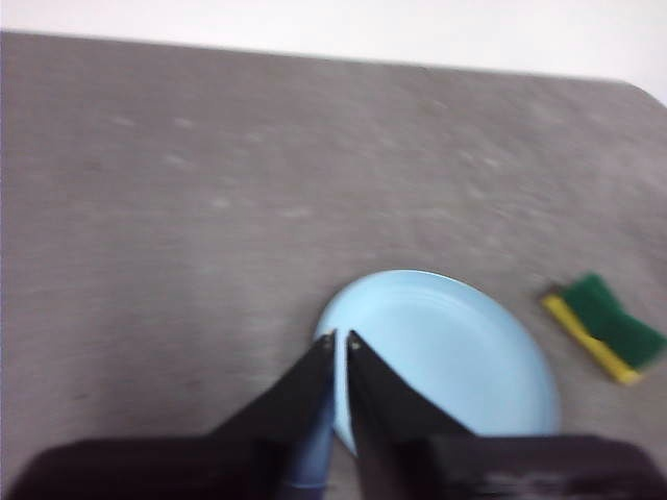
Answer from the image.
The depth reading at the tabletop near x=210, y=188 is 48.8 cm.
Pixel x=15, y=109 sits 49.5 cm from the camera.
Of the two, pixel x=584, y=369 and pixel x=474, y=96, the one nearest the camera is pixel x=584, y=369.
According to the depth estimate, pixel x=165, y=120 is 54.6 cm from the camera.
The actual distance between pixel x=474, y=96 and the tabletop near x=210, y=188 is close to 51.4 cm.
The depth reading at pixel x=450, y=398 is 38.7 cm.
